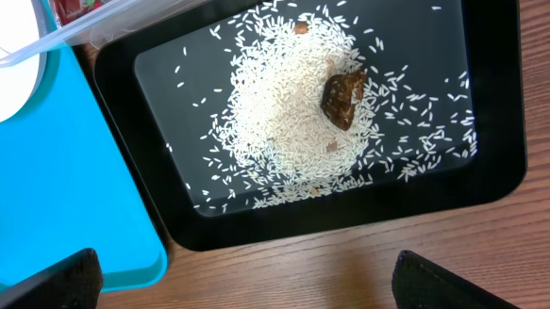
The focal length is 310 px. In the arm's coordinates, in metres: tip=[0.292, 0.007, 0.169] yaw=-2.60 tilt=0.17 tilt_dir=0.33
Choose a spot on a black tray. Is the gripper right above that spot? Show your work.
Black tray: at (477, 183)
Going straight down, the gripper lands at: (280, 117)
Offset right in the picture ~ 0.153 m
Offset up in the picture ~ -0.040 m
Picture right, in the arm's axes = (cos(yaw), sin(yaw)) = (cos(-2.60), sin(-2.60)) = (-0.857, -0.516)
Picture up, in the arm's axes = (-sin(yaw), cos(yaw)) = (0.516, -0.857)
Move = offset right * picture right + offset up * picture up = 0.153 * (-0.857, -0.516) + (-0.040) * (0.516, -0.857) = (-0.152, -0.045) m
Target = tip + move = (0.292, 0.007) + (-0.152, -0.045) = (0.140, -0.038) m
Length of the move = sqrt((-0.152)**2 + (-0.045)**2) = 0.159 m
Lined up (within 0.02 m)? 0.159 >= 0.02, so no
